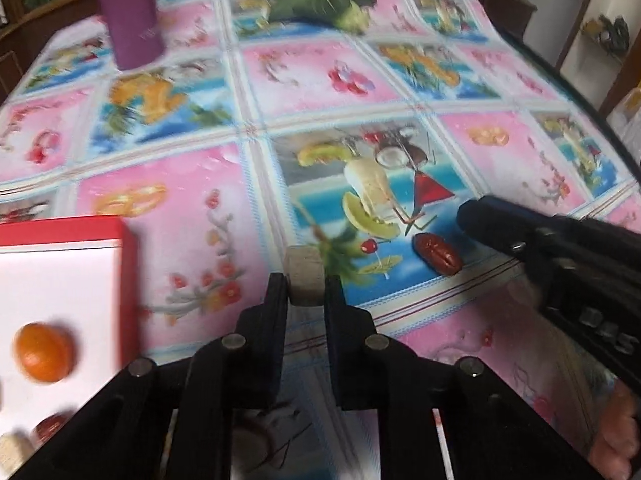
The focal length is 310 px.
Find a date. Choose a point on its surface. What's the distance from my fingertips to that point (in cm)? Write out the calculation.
Where the fingertips would meet: pixel (304, 283), depth ~ 13.1 cm
Date: pixel (438, 255), depth ~ 15.6 cm
Forward = object depth - fingertip depth = 15.6 - 13.1 = 2.5 cm
Right of the fingertips ~ 7.2 cm
Down from the fingertips ~ -0.6 cm
Distance = sqrt(forward**2 + right**2 + down**2) = sqrt(2.5**2 + 7.2**2 + (-0.6)**2) = 7.6 cm
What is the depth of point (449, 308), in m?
0.147
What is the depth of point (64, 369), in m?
0.096
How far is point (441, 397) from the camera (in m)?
0.063
